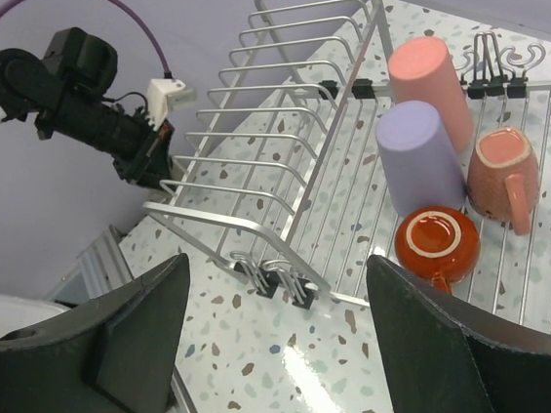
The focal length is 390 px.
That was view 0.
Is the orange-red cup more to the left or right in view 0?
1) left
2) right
2
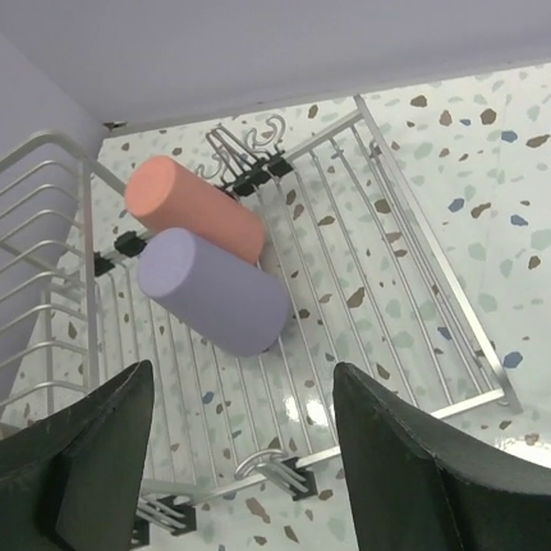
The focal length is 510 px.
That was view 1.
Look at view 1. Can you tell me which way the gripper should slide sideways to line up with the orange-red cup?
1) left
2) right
1
